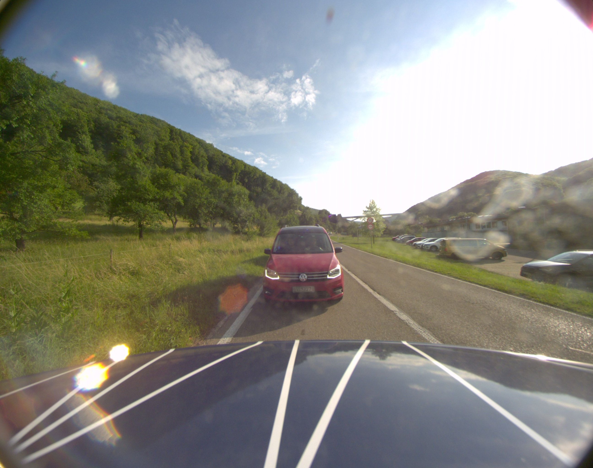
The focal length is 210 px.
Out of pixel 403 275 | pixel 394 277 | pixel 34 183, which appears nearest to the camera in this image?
pixel 394 277

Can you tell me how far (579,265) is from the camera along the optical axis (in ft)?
30.8

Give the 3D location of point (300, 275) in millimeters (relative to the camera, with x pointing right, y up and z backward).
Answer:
(60, -763, -4106)

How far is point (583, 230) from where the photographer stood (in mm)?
19741

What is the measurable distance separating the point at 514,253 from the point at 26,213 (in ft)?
125

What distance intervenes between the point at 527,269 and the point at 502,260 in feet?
32.3

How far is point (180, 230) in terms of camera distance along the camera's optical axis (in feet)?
83.1

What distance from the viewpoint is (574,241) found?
19248 millimetres

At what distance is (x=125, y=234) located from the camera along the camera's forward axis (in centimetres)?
2000

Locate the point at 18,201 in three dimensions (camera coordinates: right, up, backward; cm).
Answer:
(-1154, 146, -861)

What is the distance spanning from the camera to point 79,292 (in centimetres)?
479

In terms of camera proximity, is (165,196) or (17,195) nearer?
(17,195)

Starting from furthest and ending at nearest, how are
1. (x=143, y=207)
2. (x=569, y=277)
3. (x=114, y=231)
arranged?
(x=114, y=231)
(x=143, y=207)
(x=569, y=277)

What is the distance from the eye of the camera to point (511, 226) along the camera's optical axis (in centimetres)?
3102

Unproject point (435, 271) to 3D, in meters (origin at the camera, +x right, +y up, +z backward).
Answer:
(5.66, -1.43, -8.58)

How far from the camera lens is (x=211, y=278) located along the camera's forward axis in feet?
25.5

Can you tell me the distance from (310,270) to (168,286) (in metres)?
4.33

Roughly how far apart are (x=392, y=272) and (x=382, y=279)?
60.2 inches

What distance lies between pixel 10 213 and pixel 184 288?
996 cm

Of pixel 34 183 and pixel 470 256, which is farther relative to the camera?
pixel 470 256

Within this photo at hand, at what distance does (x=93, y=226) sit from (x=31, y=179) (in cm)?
1638

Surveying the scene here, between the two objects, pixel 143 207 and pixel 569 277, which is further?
pixel 143 207

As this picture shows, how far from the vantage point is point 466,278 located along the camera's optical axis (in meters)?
7.28
